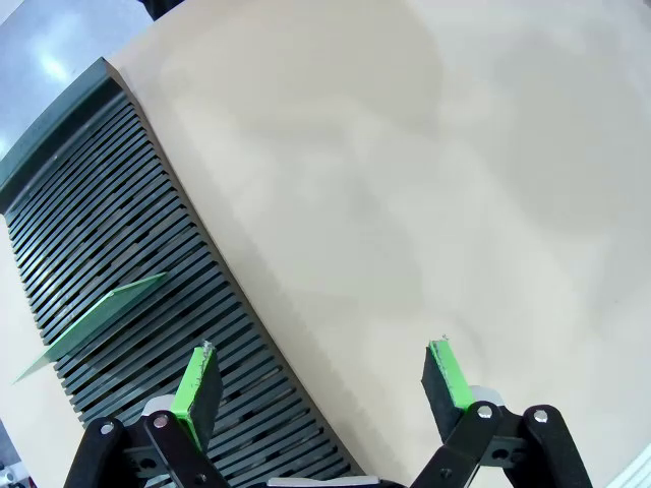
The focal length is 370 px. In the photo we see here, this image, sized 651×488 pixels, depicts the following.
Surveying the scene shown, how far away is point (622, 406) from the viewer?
0.685 ft

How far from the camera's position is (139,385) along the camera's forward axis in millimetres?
230

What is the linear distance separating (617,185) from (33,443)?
59.8 centimetres

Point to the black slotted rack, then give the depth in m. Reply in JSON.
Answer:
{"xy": [122, 203], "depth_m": 0.249}

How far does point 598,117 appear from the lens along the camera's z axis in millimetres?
241

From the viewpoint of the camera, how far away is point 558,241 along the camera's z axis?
233mm

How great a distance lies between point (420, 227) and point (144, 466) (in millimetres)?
213

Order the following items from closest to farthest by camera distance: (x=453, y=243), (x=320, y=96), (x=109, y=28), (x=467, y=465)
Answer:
1. (x=467, y=465)
2. (x=453, y=243)
3. (x=320, y=96)
4. (x=109, y=28)

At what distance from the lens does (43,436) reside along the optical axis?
25.0 centimetres

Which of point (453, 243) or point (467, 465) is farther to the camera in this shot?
point (453, 243)

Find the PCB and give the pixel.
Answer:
[98,321]

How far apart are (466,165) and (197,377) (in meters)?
0.222

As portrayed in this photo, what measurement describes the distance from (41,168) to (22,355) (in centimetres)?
18.3

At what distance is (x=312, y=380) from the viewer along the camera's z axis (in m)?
0.240

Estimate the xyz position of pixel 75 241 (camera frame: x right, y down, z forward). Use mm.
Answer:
(-201, -7, 250)

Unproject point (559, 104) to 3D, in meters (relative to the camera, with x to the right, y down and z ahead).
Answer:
(0.195, -0.121, 0.246)

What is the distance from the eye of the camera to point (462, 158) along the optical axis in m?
0.249

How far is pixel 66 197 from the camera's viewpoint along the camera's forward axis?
0.256 metres

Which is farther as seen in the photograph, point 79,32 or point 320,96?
point 79,32
